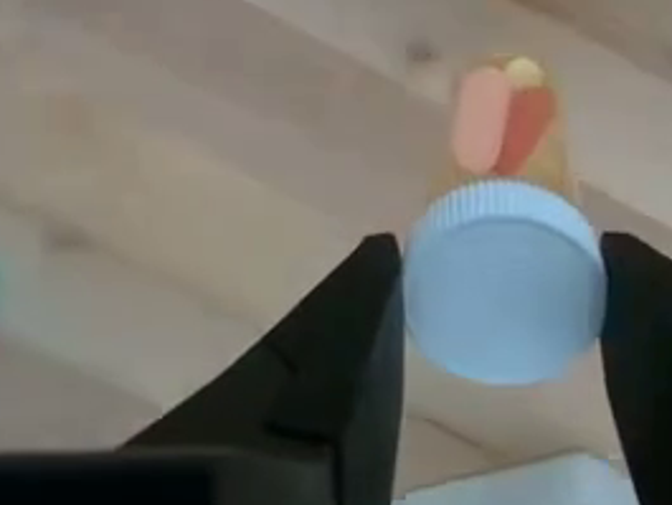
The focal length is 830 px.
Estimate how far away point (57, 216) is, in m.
0.236
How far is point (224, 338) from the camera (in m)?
0.250
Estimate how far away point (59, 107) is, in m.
0.221
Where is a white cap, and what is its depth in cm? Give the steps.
Location: (505, 262)
Edges: (504, 181), (504, 384)
Apparent size = 384 - 181 = 203 px
Physical size ≈ 2.5 cm
Depth = focal length × physical size / apparent size = 830 × 2.5 / 203 = 10.2 cm
